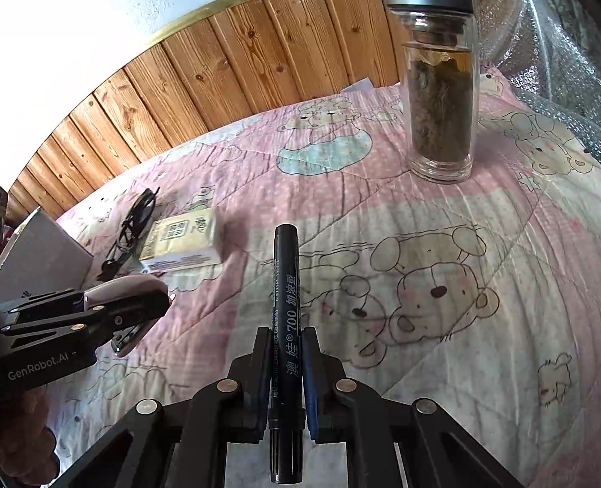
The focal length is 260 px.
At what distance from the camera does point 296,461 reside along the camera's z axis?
76 mm

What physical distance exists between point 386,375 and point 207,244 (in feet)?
0.516

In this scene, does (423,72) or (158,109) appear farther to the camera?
(158,109)

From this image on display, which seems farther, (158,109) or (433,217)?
(158,109)

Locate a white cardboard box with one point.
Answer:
[41, 255]

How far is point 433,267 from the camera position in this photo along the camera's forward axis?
0.449ft

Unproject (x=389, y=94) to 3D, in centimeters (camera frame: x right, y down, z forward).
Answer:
(11.5, -19.2, 28.2)

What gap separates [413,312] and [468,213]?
78mm

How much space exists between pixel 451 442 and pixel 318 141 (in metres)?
0.285

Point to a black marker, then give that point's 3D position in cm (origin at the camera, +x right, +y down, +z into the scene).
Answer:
[285,302], at (-0.7, 2.7, 12.1)

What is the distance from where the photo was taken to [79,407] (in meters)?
0.144

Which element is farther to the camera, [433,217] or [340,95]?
[340,95]

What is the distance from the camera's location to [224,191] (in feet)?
0.923

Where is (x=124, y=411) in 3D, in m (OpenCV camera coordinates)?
(-0.138, 0.130, 0.140)

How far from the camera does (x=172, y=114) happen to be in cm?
39.3

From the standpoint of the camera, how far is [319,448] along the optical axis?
0.102m

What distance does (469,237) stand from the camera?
0.136 metres

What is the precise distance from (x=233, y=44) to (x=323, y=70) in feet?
0.468

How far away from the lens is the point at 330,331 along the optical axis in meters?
0.142
